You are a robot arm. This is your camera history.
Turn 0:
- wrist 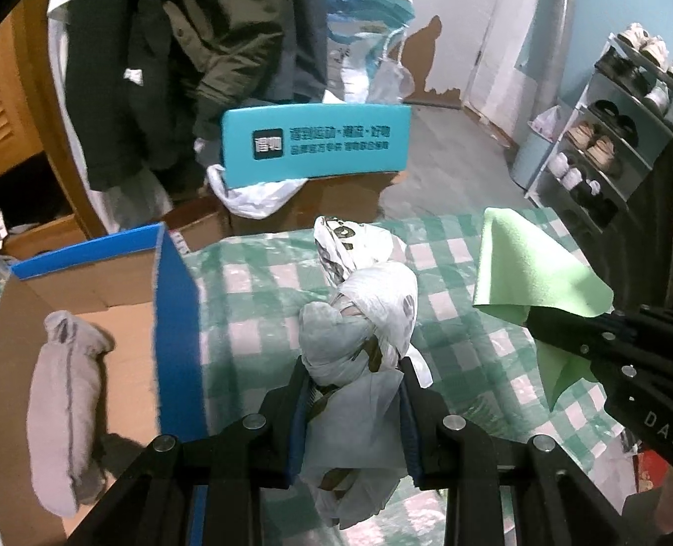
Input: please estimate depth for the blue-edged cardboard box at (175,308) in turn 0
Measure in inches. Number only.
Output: 8.5
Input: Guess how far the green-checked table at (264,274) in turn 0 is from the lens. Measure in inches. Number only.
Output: 12.8
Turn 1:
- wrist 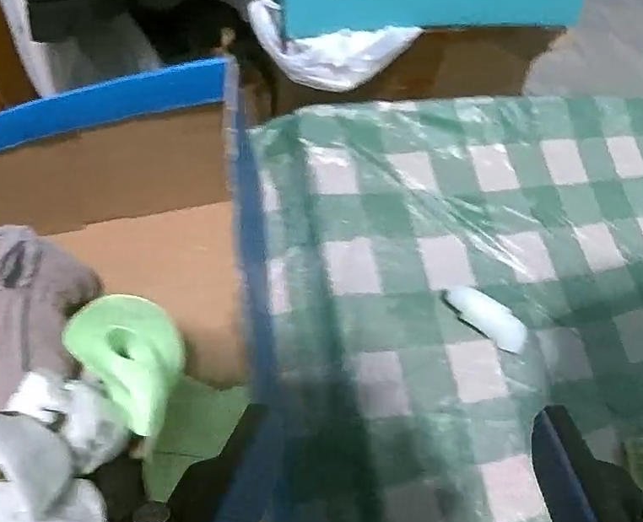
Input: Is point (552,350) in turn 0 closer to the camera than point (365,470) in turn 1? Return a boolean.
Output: true
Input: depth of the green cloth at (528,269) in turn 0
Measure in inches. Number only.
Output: 4.5
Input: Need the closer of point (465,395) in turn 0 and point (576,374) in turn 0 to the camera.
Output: point (576,374) in turn 0
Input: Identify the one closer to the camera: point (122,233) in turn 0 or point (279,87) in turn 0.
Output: point (122,233) in turn 0
